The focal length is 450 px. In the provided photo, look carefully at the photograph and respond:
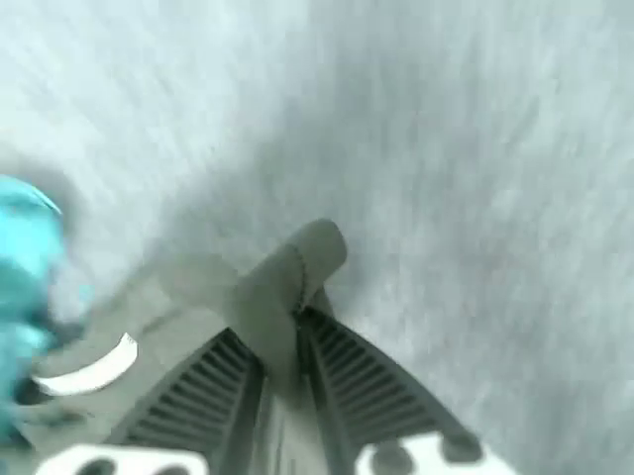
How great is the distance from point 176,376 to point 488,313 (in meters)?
0.178

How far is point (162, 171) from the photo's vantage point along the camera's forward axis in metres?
0.264

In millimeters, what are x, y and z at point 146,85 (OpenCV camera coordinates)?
(-98, -90, 262)

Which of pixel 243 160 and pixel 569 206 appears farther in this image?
pixel 243 160

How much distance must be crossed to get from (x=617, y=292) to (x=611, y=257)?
0.056 feet

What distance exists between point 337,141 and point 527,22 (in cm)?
10.7

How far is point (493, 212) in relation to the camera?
226mm

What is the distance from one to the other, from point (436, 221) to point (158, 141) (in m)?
0.166

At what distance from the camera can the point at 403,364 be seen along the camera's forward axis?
0.788 feet

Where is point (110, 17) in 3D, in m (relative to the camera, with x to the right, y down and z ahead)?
(-0.120, -0.130, 0.264)

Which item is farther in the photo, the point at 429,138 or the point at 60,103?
the point at 60,103

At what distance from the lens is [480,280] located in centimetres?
23.0

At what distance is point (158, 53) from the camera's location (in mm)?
259

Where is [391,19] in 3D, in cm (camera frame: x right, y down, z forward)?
(3.9, -11.2, 22.9)

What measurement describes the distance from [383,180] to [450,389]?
116mm

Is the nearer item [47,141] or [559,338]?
[559,338]

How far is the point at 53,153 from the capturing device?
0.916 ft

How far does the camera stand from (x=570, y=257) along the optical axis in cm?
22.0

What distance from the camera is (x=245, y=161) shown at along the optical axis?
0.830ft

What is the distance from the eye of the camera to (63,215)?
27.9 centimetres

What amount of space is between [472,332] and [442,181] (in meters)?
0.080
